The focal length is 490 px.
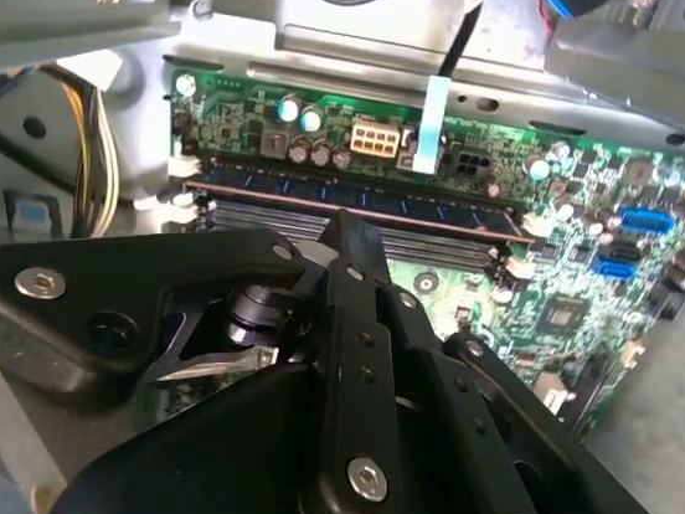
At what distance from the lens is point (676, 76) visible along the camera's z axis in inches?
4.82

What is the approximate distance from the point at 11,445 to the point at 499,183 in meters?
0.198

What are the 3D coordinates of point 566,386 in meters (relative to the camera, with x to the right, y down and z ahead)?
(0.121, 0.070, 0.267)

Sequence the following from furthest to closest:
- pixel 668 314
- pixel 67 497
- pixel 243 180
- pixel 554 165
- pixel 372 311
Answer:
1. pixel 668 314
2. pixel 554 165
3. pixel 243 180
4. pixel 372 311
5. pixel 67 497

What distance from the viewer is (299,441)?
7.3 centimetres

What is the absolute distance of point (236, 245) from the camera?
0.104 metres

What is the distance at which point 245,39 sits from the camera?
0.194 metres

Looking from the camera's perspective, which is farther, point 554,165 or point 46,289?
point 554,165

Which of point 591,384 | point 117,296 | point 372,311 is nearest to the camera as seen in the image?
point 117,296

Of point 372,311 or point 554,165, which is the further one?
point 554,165

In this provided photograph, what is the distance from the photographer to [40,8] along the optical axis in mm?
108

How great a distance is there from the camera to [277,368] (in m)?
0.086

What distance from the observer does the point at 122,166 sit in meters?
0.224

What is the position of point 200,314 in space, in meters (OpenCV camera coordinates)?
(-0.028, 0.011, 0.097)

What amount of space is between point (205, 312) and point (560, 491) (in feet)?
0.250

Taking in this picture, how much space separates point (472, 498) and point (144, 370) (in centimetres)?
4.9

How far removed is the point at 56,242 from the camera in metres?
0.078

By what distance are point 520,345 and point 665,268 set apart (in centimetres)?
7.7

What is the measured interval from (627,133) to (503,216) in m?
0.069

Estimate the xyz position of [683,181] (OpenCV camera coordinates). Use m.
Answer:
(0.144, -0.032, 0.208)

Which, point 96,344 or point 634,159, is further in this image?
point 634,159

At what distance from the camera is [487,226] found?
0.195m
